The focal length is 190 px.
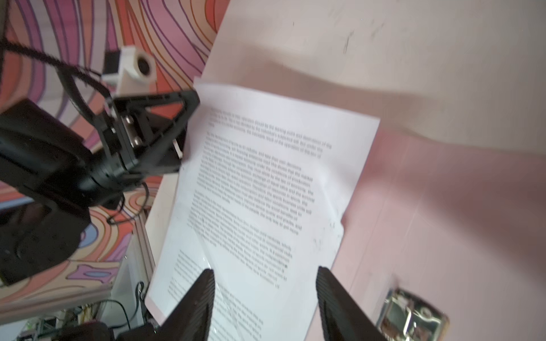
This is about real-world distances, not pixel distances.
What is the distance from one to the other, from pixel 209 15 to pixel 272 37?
0.260 m

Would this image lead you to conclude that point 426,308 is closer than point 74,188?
Yes

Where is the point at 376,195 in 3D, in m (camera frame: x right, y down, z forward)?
(0.096, 0.020, 0.161)

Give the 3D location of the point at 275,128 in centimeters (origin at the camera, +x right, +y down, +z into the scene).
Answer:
(1.2, -3.9, 19.3)

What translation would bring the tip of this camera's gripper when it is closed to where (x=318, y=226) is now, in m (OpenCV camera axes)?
(0.053, -0.001, 0.086)

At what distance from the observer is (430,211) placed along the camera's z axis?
13.8cm

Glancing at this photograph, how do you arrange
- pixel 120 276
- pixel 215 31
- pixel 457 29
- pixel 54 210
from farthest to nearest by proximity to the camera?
pixel 120 276, pixel 215 31, pixel 54 210, pixel 457 29

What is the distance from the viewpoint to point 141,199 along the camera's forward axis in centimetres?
55.2

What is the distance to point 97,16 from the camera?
34.6cm

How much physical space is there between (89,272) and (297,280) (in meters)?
0.691

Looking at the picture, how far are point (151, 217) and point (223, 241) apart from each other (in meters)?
0.353

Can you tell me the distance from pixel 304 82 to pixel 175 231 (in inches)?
10.26

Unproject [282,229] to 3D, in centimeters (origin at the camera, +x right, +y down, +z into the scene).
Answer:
(1.9, 5.7, 19.6)

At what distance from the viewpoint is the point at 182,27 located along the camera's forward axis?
0.423 m

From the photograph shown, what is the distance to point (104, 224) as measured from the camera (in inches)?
20.60

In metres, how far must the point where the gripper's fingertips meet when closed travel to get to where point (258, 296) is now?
0.144

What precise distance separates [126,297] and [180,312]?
623 millimetres

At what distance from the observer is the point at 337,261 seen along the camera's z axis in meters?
0.173

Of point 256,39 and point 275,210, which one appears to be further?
point 256,39

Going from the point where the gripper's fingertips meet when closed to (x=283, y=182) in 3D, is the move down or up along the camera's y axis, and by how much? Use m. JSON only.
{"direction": "up", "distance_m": 0.039}

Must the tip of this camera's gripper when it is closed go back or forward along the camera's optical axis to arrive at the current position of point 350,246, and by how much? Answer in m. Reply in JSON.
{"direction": "forward", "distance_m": 0.074}

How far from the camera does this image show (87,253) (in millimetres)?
534

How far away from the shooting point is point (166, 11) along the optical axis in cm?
39.5

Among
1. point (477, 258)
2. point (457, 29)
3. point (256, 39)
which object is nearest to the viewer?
point (477, 258)

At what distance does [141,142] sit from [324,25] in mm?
236

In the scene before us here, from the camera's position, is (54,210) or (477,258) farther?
(54,210)

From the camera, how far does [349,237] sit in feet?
0.554
